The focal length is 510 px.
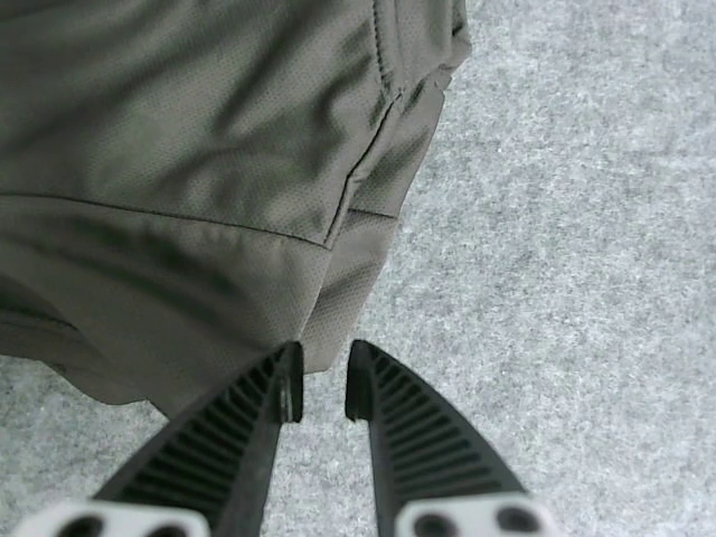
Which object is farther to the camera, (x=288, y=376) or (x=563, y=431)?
(x=563, y=431)

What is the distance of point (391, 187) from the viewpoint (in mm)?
182

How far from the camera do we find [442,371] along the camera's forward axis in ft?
0.606

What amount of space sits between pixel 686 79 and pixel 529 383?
13.0 cm

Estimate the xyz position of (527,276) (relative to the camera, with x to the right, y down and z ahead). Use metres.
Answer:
(0.065, 0.005, 0.187)

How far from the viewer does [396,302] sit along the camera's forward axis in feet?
0.607

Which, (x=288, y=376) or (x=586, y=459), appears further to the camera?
(x=586, y=459)

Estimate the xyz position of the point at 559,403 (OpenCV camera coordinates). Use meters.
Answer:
(0.076, 0.051, 0.186)

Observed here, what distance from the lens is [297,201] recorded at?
0.171m

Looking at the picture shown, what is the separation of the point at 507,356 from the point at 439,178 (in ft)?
0.229

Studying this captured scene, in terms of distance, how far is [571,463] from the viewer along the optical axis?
18.6cm

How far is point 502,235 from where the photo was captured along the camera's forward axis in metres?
0.187

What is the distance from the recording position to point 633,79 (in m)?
0.192

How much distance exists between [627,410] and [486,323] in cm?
6.1

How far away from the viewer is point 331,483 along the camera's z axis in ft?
0.597

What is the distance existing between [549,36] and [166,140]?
5.72 inches

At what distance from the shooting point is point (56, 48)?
17.1cm

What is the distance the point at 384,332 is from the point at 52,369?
118mm

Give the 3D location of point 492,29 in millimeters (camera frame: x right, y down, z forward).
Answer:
(53, -87, 191)

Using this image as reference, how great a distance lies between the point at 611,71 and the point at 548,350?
4.24 inches
